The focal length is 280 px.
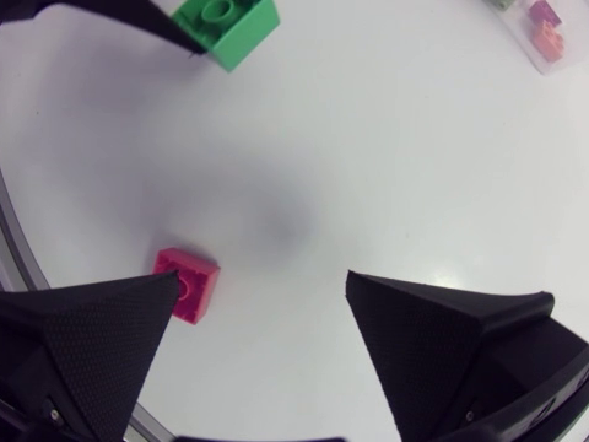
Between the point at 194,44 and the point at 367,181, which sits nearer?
the point at 194,44

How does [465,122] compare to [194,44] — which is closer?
[194,44]

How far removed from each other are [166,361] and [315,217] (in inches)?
5.43

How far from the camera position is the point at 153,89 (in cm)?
15.3

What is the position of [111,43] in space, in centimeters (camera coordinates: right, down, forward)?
(-14.2, -14.1, 15.2)

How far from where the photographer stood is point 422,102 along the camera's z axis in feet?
0.501

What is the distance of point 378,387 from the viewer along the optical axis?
0.517 feet

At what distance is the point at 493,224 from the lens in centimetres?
15.5

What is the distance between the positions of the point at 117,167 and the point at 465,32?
10.95 inches

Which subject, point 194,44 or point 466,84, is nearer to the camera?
point 194,44

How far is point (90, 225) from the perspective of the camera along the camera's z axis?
15.6cm

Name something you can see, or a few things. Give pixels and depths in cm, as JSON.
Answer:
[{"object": "red brick", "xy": [187, 283], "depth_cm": 13.7}]

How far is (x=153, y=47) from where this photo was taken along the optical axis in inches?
5.99

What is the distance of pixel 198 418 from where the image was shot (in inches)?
6.26

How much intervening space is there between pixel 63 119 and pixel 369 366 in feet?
0.947

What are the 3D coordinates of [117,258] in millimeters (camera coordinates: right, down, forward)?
(-116, 26, 156)

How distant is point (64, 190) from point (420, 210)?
246 millimetres

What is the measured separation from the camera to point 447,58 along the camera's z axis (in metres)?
0.152
